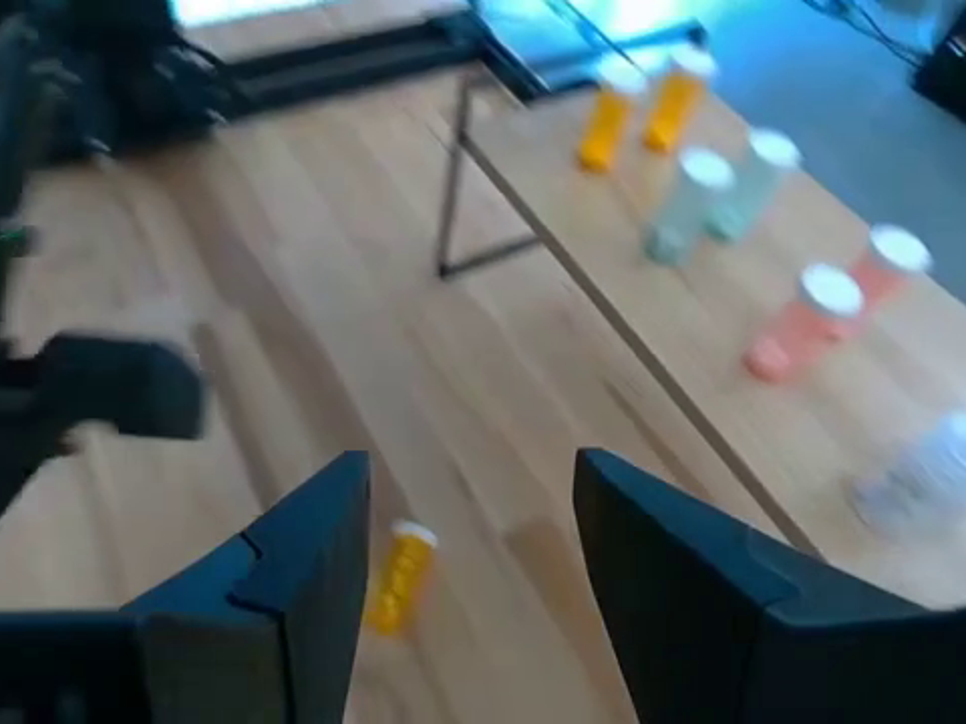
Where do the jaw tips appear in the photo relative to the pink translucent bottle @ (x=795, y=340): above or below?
The jaw tips appear below the pink translucent bottle @ (x=795, y=340) in the photo.
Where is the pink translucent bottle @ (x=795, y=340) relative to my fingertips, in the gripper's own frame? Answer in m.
Move the gripper 0.171m to the right, 0.045m down and 0.203m forward.
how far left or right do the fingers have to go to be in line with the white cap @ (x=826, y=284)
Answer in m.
Looks like 0.174m to the right.
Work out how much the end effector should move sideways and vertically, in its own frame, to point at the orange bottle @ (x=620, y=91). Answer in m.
The in-plane displacement from the gripper axis to the orange bottle @ (x=620, y=91) amounts to 0.103m to the right and 0.071m up.
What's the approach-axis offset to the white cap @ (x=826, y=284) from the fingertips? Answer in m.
0.194m.
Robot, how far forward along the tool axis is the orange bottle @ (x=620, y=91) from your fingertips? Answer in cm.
Still 30.7cm.
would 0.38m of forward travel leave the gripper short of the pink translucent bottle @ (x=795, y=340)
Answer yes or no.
no
